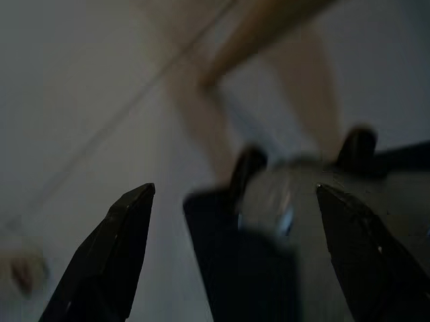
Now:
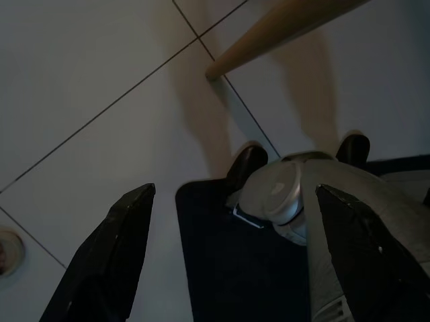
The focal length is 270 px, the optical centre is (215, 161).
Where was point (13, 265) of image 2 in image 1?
[37, 285]
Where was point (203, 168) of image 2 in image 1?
[207, 177]
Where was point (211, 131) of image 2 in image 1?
[211, 141]
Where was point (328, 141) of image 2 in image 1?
[330, 139]
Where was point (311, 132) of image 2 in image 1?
[312, 131]
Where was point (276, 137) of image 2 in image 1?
[276, 139]
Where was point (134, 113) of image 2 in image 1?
[135, 131]
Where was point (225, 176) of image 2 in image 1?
[229, 184]
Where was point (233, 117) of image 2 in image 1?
[231, 124]
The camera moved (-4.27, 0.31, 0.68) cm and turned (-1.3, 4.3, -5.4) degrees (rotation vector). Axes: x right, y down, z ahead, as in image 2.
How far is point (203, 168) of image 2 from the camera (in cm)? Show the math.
Same point in image 1: (207, 177)
Lens distortion: small
Without the rotation = (207, 177) rotated by (1.3, -4.3, 5.4) degrees = (185, 169)
Parallax in x = 185 - 203 = -18 px
Pixels from centre = 185 - 215 = -30 px
Depth = (focal length · move right - pixels from centre · move ahead) / parallax = (270 · (-4.27) - (-30) · 0.68) / (-18) = (-1152.9 - (-20.4)) / (-18) = -1132.5 / (-18) = 62.9 cm
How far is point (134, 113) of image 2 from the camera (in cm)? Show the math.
Same point in image 1: (135, 131)
Lens distortion: small
Without the rotation = (135, 131) rotated by (1.3, -4.3, 5.4) degrees = (116, 115)
Parallax in x = 116 - 134 = -18 px
Pixels from centre = 116 - 215 = -99 px
Depth = (focal length · move right - pixels from centre · move ahead) / parallax = (270 · (-4.27) - (-99) · 0.68) / (-18) = (-1152.9 - (-67.32)) / (-18) = -1085.58 / (-18) = 60.3 cm
